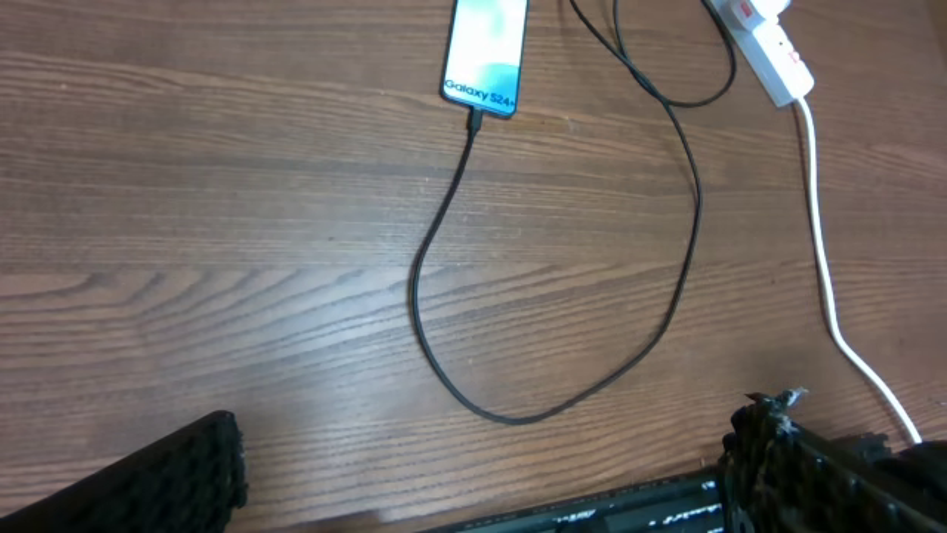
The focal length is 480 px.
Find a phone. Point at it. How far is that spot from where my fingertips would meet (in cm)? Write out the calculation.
Where the fingertips would meet: at (469, 437), depth: about 9.5 cm
Phone: at (489, 28), depth: about 47.4 cm
Forward = object depth - fingertip depth = 47.4 - 9.5 = 37.9 cm
Right of the fingertips: about 1.5 cm
Down from the fingertips: about -27.0 cm
Total distance = sqrt(forward^2 + right^2 + down^2) = sqrt(37.9^2 + 1.5^2 + (-27.0)^2) = 46.6 cm
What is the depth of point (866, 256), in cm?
61.4
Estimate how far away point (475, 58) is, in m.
0.46
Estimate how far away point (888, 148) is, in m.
0.68
